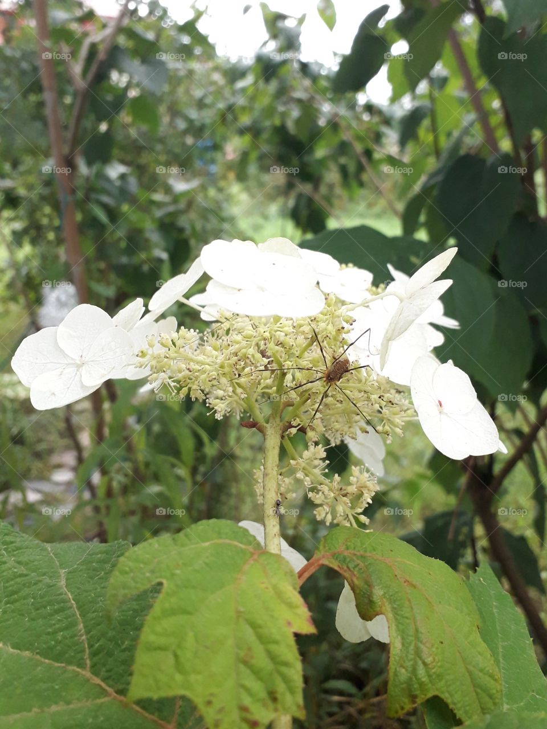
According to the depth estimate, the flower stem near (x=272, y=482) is 24 centimeters from the camera.
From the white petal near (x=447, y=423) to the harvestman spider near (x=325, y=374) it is 4 centimeters.
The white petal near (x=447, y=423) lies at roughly 25 centimeters from the camera.
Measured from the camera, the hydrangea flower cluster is 24 centimeters away.
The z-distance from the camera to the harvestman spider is 25 centimeters.
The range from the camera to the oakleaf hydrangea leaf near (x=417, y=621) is 23 centimeters.
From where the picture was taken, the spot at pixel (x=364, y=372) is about 26 centimeters away.
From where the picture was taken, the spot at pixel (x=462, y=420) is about 25 centimeters away.
